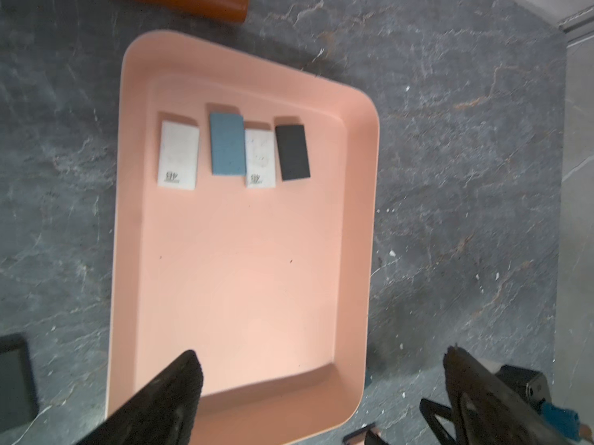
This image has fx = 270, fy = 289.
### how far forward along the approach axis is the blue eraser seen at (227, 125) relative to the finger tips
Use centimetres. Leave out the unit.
15.1

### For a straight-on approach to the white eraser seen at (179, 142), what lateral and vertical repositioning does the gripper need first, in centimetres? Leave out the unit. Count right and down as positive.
(-10.3, -4.5)

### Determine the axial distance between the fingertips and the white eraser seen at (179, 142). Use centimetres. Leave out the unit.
13.2

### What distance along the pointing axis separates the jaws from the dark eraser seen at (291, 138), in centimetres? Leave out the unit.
17.1

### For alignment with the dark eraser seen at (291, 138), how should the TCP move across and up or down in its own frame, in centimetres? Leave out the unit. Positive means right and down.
(-2.7, -3.9)

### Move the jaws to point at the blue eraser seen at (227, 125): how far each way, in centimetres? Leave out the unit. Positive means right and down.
(-7.4, -5.3)

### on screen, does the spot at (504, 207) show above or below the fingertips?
above

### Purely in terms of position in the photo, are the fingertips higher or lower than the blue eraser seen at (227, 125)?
lower

